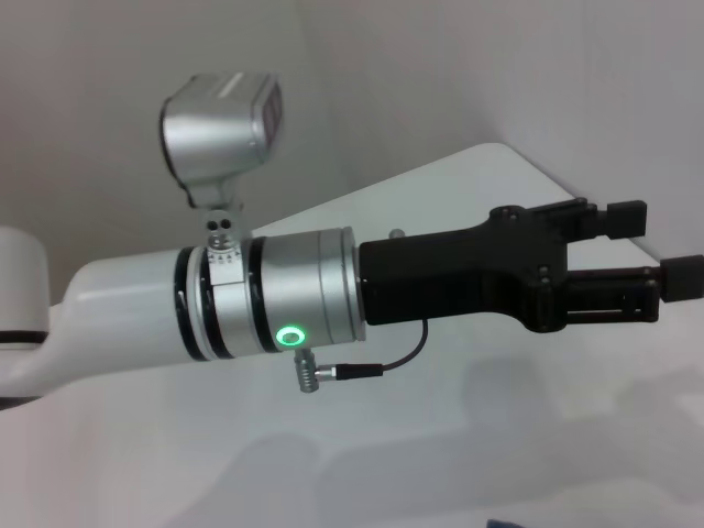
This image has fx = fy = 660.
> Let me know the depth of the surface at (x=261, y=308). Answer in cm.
28.3 cm
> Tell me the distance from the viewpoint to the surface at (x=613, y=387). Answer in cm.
46.9 cm
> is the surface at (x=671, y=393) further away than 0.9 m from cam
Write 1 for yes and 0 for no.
0
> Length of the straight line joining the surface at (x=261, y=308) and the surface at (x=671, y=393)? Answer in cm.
31.4 cm
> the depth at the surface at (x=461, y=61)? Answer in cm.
76.9 cm
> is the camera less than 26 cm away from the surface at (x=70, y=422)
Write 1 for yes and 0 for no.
0
